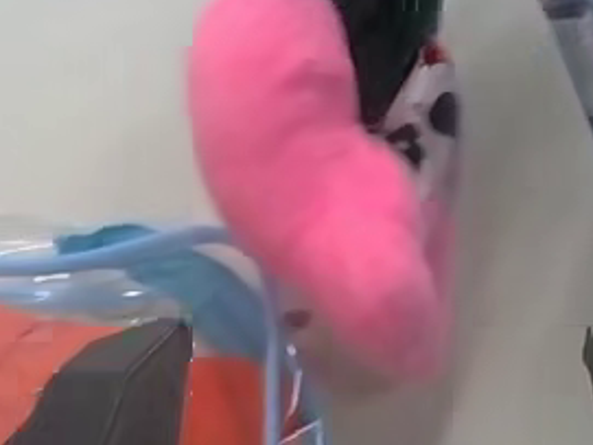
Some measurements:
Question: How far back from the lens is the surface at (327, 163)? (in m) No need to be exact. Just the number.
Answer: 0.17

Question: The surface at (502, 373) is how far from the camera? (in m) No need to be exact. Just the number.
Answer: 0.23

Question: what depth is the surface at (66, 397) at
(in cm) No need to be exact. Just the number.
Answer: 8

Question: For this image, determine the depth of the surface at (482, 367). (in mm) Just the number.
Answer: 235

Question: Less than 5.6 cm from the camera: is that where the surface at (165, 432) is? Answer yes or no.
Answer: No

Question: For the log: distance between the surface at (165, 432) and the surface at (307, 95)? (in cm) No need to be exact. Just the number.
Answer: 10

